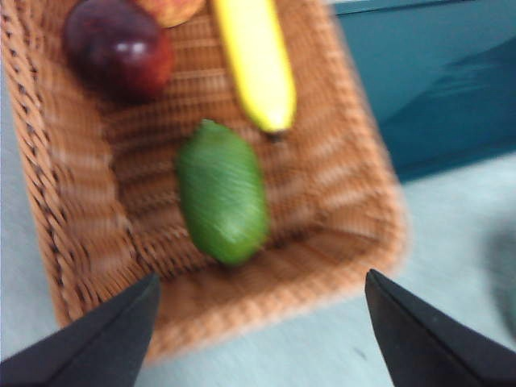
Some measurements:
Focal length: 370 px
**Question:** If the camera photo were rotated 360 degrees, which side of the dark maroon fruit near <117, 47> would the banana appear on: right or left?
**Answer:** right

**Question:** After giving the photo a quarter turn to the right, is the gripper above or below the dark maroon fruit near <117, 47>?
**Answer:** below

**Question:** If you read the photo like a line of Hebrew text, does the brown wicker basket near <97, 156> come before or after the middle?
**Answer:** after

